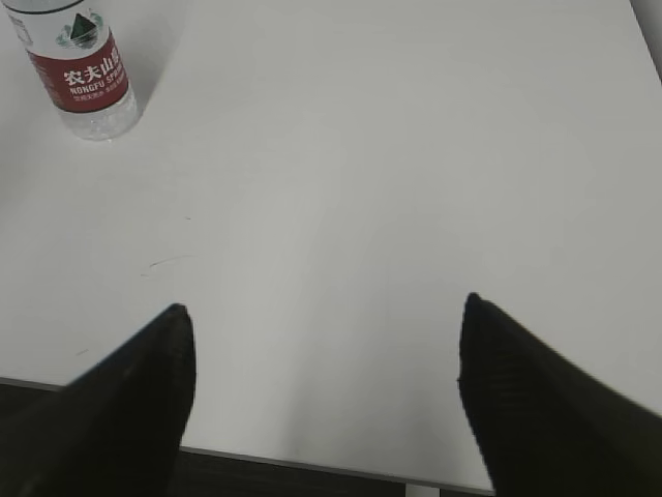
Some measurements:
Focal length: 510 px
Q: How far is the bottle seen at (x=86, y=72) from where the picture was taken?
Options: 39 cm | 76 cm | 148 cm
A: 39 cm
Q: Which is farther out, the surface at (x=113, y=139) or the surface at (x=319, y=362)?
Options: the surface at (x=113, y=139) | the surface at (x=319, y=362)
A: the surface at (x=113, y=139)
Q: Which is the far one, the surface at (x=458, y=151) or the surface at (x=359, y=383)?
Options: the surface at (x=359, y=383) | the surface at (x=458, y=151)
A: the surface at (x=458, y=151)
